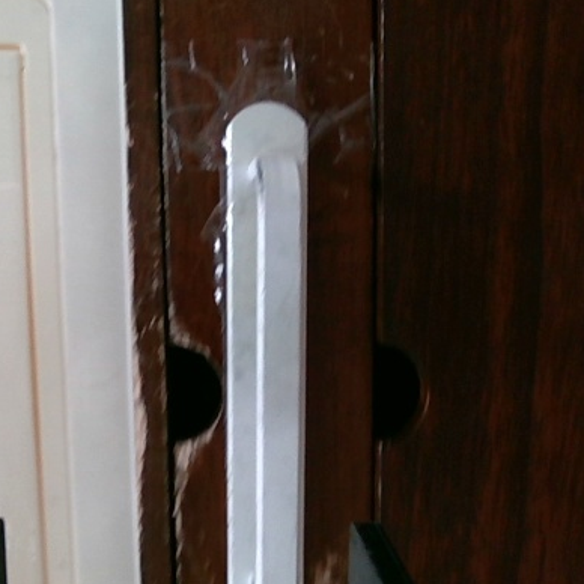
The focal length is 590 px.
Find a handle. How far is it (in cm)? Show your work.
Location: (265, 378)
Edge pixels: (226, 372), (304, 372)
Span in pixels = 304 − 226 = 78 px
Actual span ≈ 2.9 cm
Distance = focal length × actual span ÷ span in pixels = 590 × 2.9 ÷ 78 = 21.9 cm
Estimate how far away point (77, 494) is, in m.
0.246
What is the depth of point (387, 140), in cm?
22.0
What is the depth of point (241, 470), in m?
0.225
